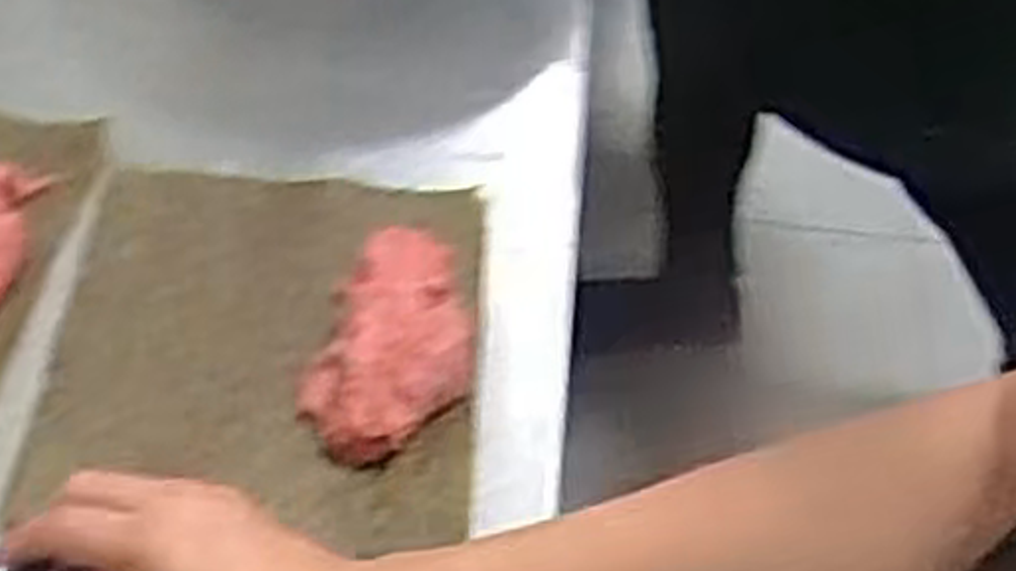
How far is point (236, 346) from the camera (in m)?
0.64
